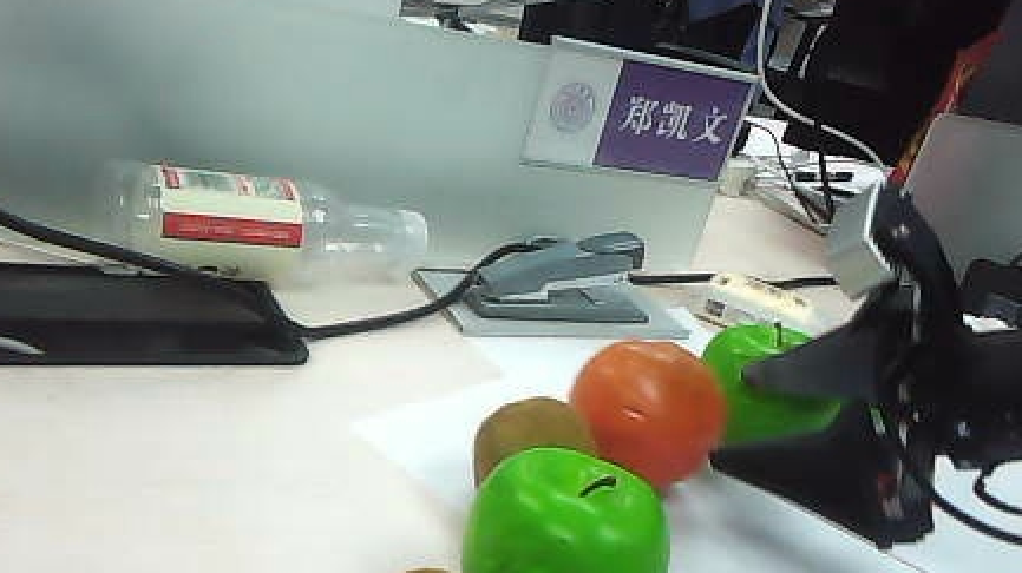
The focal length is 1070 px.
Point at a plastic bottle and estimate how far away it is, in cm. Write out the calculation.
Position in the image: (256, 227)
Opposite edges: (110, 211), (426, 246)
Size in pixels = sqrt((426 - 110)^2 + (246 - 211)^2) = 318 px
Real size: about 19.9 cm
Depth = focal length * real size / size in pixels = 1070 * 19.9 / 318 = 67.0 cm
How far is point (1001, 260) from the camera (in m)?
1.059
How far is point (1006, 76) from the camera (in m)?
1.057
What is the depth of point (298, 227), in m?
0.640
